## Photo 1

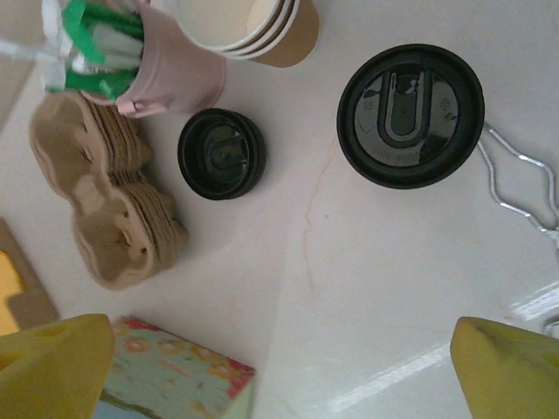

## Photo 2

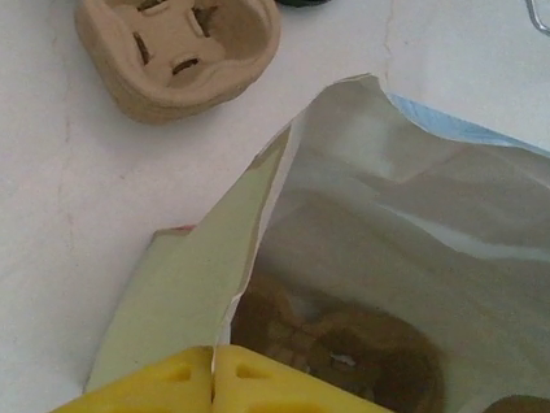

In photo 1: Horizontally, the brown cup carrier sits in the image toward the left.
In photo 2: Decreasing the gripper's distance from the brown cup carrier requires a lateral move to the left.
